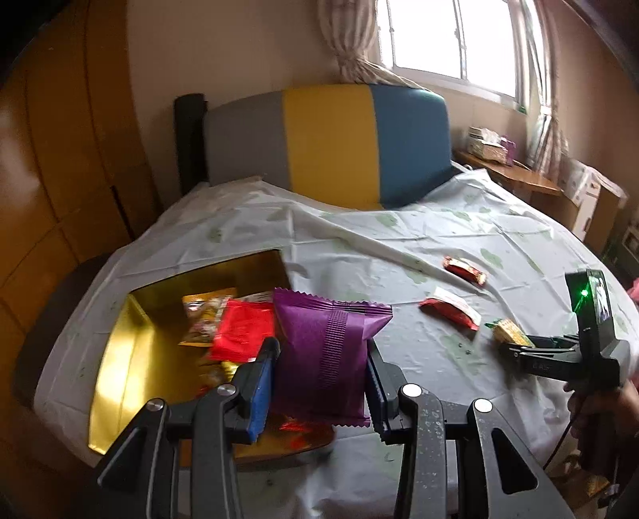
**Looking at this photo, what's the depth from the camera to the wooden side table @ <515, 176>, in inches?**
31.5 in.

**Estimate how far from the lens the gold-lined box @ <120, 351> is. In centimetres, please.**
It's about 25.8 cm away.

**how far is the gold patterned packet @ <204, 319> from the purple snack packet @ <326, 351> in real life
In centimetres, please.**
I'd say 24.6 cm.

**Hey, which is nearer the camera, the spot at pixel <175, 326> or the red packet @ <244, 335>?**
The red packet @ <244, 335>, I think.

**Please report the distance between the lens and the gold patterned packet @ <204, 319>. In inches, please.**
Around 11.6 in.

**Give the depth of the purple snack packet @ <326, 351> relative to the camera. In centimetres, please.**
10.1 cm.

